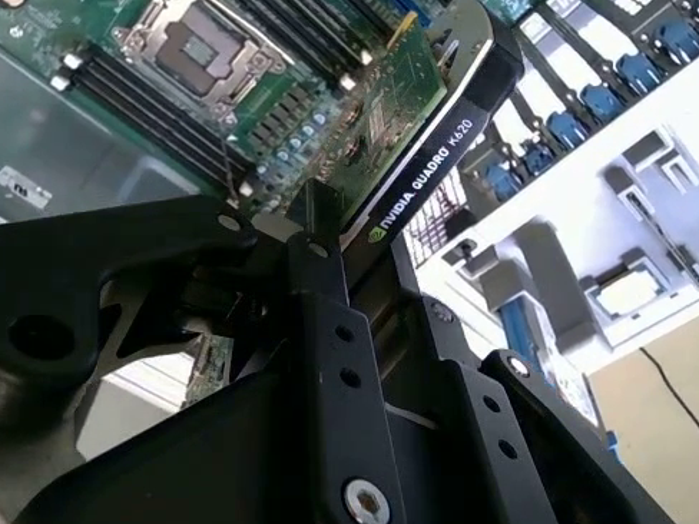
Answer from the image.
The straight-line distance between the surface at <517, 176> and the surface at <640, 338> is 38.7 cm.
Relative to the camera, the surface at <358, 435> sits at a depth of 7.2 cm.
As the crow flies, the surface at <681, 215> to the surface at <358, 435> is 50.1 cm.
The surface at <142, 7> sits 35.7 cm from the camera.
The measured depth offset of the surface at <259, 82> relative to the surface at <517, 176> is 9.7 cm.
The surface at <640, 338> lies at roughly 59.2 cm from the camera.
